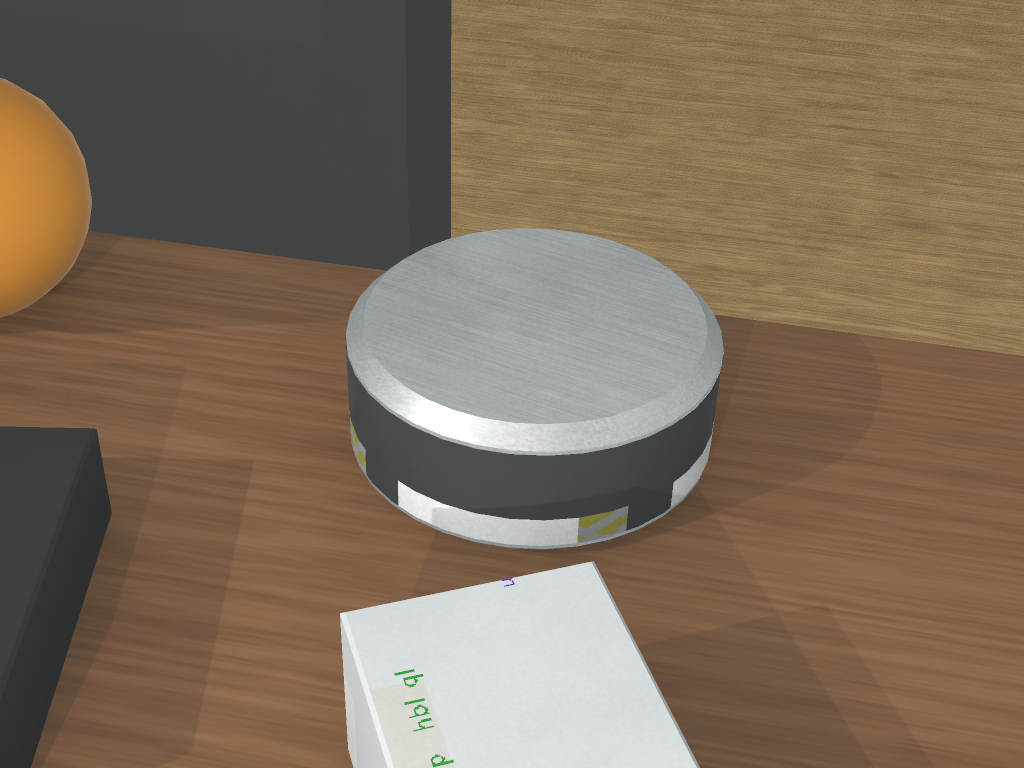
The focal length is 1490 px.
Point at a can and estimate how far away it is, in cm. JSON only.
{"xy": [532, 387], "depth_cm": 31.4}
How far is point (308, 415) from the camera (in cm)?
36.1
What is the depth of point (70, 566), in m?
0.298
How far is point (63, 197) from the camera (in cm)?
36.7
